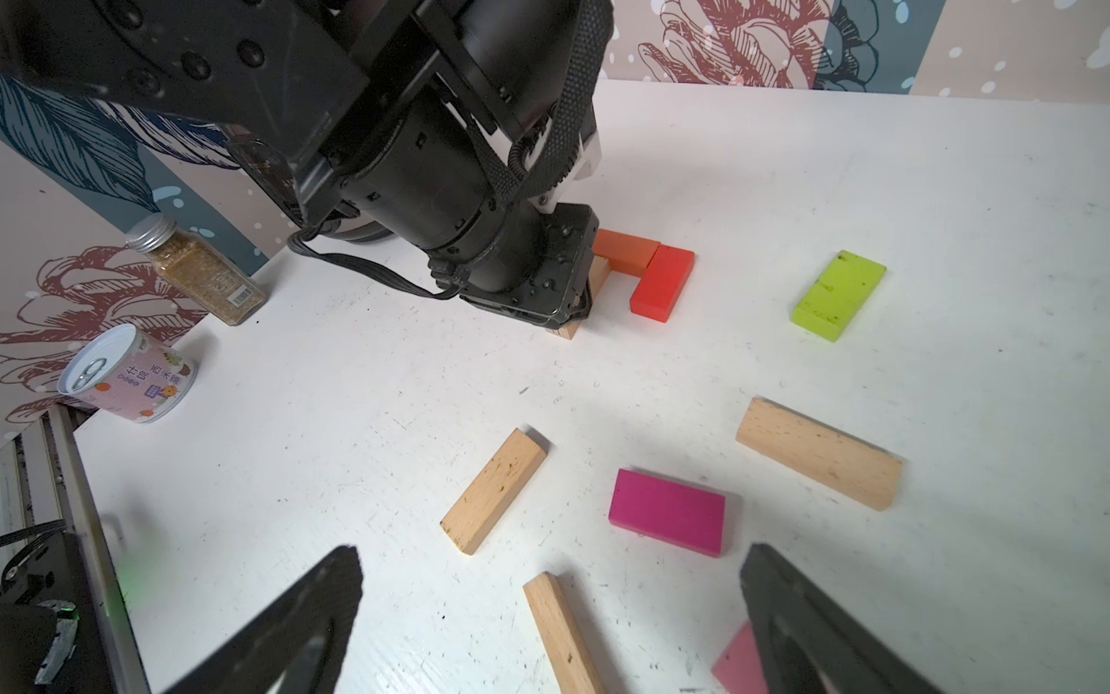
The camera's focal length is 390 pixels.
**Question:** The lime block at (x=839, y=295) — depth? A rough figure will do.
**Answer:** 26 centimetres

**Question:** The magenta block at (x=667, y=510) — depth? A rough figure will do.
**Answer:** 22 centimetres

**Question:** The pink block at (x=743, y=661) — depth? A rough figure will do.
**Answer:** 18 centimetres

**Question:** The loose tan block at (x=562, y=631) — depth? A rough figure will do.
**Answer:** 19 centimetres

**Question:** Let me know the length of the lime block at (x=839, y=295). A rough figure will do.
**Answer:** 6 centimetres

